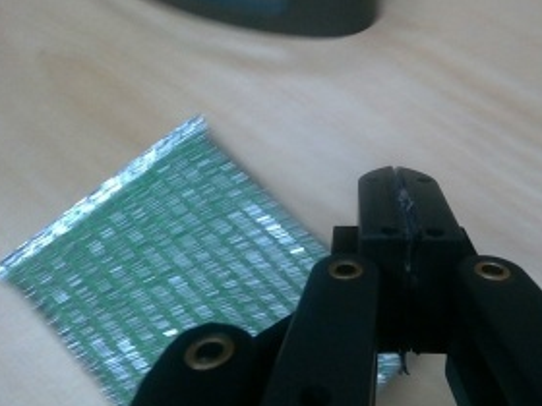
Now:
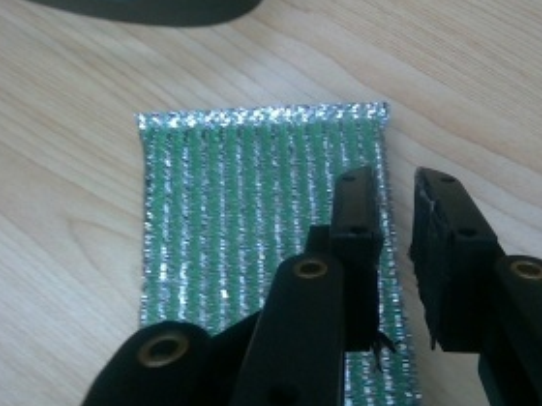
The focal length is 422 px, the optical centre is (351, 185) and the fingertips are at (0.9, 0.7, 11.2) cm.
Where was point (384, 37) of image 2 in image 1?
[483, 49]
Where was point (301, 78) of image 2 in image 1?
[413, 80]
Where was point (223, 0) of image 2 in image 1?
[347, 18]
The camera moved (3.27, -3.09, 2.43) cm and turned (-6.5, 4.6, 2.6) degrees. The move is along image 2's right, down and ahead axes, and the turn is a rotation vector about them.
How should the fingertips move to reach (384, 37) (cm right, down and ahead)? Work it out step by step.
Match in image 1: (483, 49)
Lens distortion: small
With the camera's turn undone = (483, 49) rotated by (6.5, -4.6, -2.6) degrees = (444, -8)
Parallax in x = 444 - 384 = 60 px
Pixels from centre = 444 - 351 = 93 px
Depth = (focal length * move right - pixels from centre * move ahead) / parallax = (422 * 3.27 - 93 * 2.43) / 60 = (1379.94 - 225.99) / 60 = 1153.95 / 60 = 19.2 cm
Right of the camera = (x - centre x) * depth / focal length = (384 - 351) * 19.2 / 422 = 1.5 cm
Down from the camera = (y - centre y) * depth / focal length = (37 - 185) * 19.2 / 422 = -6.7 cm
From the fingertips = (right, down, depth) - fingertips = (1.5, -6.7, 19.2) - (0.9, 0.7, 11.2) = (0.6, -7.4, 8.0) cm
Between the fingers? no
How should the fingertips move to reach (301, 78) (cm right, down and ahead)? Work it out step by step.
Match in image 1: (413, 80)
Lens distortion: small
With the camera's turn undone = (413, 80) rotated by (6.5, -4.6, -2.6) degrees = (374, 27)
Parallax in x = 374 - 301 = 73 px
Pixels from centre = 374 - 351 = 23 px
Depth = (focal length * move right - pixels from centre * move ahead) / parallax = (422 * 3.27 - 23 * 2.43) / 73 = (1379.94 - 55.89) / 73 = 1324.05 / 73 = 18.1 cm
Right of the camera = (x - centre x) * depth / focal length = (301 - 351) * 18.1 / 422 = -2.1 cm
Down from the camera = (y - centre y) * depth / focal length = (78 - 185) * 18.1 / 422 = -4.6 cm
From the fingertips = (right, down, depth) - fingertips = (-2.1, -4.6, 18.1) - (0.9, 0.7, 11.2) = (-3.0, -5.3, 6.9) cm
Between the fingers? no
